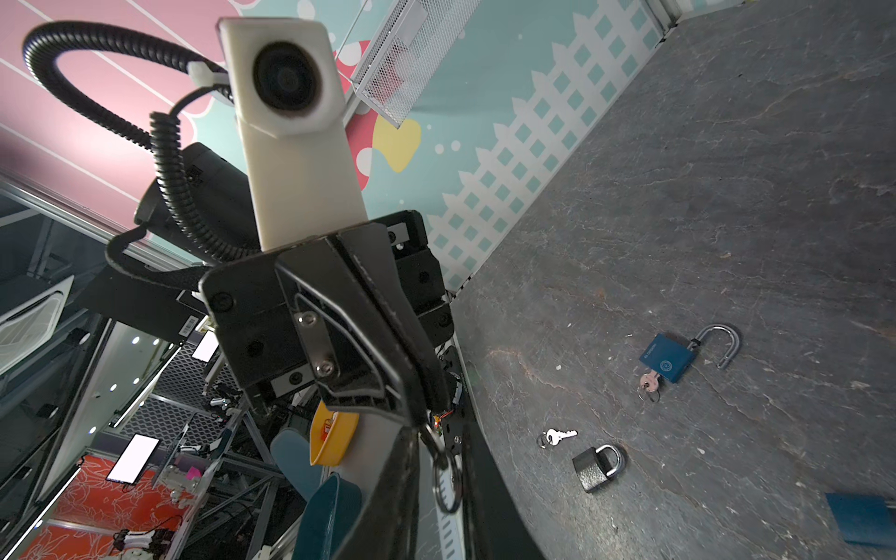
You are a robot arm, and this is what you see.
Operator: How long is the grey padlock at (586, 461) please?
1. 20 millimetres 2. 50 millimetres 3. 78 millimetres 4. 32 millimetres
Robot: 2.
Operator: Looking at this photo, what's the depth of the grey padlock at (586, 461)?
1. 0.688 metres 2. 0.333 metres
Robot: 2.
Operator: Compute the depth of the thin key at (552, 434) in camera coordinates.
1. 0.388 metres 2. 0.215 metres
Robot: 1.
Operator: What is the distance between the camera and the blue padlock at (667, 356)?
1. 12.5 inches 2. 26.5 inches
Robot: 1.
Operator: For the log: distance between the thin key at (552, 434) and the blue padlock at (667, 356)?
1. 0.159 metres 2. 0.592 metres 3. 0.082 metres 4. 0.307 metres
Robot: 1.
